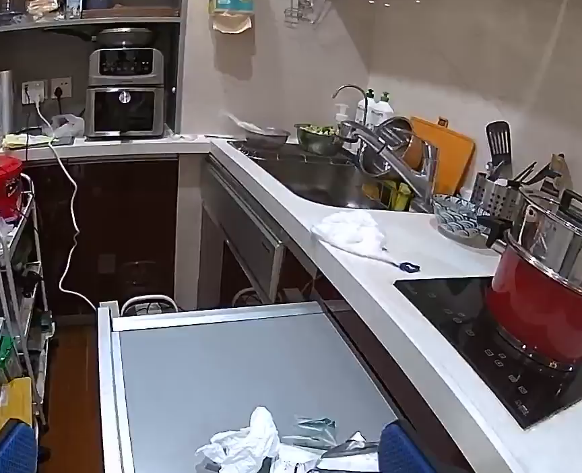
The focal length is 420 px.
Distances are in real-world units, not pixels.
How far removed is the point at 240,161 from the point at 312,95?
0.55 m

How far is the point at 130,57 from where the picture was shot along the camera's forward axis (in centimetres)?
118.5

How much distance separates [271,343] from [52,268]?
3.675 feet

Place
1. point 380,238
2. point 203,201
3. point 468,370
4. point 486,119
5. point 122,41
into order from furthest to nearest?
point 203,201 → point 122,41 → point 486,119 → point 380,238 → point 468,370

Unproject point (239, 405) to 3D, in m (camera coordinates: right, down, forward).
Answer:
(-0.061, 0.211, 0.483)

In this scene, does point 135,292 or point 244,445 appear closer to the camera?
point 244,445

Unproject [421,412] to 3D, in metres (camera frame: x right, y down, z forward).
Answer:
(0.173, 0.209, 0.470)

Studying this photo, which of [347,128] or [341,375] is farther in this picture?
[347,128]

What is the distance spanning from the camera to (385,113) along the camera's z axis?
1.40 metres

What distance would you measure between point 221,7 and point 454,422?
1.25 metres

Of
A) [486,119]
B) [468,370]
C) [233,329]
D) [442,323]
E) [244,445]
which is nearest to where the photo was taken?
[244,445]

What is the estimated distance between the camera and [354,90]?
1.55 metres

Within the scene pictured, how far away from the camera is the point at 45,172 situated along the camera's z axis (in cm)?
119.5

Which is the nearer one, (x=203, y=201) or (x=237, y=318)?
(x=237, y=318)

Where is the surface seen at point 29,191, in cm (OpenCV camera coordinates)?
(-84.0, -18.4, 116.7)

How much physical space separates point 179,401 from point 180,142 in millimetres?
1031

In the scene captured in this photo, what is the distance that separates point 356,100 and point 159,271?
1041 mm

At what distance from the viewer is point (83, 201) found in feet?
4.33

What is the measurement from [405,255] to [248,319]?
0.966ft

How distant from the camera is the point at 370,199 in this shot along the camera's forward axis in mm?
1384

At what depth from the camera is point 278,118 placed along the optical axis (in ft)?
4.89

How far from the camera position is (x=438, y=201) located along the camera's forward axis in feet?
2.86

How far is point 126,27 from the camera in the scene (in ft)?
3.97
